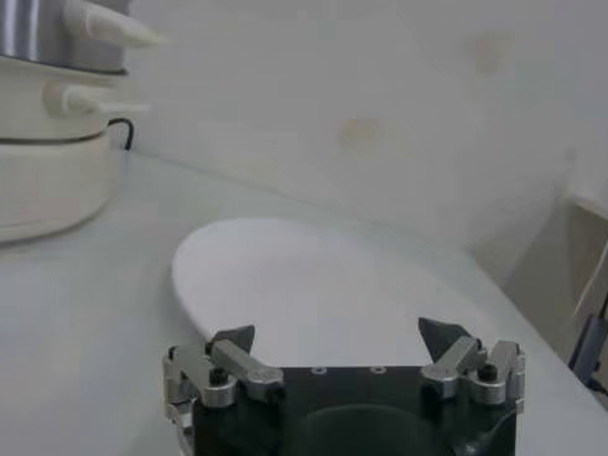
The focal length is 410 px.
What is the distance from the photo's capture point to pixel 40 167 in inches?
13.11

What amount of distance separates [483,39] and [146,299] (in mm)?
617

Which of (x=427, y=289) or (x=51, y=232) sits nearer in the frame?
(x=51, y=232)

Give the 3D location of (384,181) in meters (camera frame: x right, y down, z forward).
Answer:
(0.139, -0.080, 0.700)

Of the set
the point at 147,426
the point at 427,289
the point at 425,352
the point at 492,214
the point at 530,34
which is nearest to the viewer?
the point at 147,426

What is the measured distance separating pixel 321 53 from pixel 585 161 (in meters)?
0.486

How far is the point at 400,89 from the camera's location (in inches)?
25.79

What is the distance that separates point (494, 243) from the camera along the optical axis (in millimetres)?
728

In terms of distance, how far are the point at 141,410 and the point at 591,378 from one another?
557 millimetres

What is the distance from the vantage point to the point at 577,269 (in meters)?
0.736

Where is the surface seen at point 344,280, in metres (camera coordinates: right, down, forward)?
(0.046, 0.059, 0.453)

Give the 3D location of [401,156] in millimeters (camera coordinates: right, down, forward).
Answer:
(166, -120, 687)

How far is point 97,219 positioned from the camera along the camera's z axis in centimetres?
43.7

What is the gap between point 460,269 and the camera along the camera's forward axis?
62.4 cm

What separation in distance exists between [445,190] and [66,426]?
636mm

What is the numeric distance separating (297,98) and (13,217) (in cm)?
44.6

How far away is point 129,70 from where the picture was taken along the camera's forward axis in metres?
0.660

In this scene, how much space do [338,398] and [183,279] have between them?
0.211 m

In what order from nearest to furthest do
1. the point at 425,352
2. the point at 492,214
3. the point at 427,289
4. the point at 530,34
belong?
1. the point at 425,352
2. the point at 427,289
3. the point at 530,34
4. the point at 492,214

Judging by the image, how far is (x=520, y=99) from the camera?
25.81 inches

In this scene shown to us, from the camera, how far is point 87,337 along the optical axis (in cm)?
27.7

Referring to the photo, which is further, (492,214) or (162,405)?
(492,214)
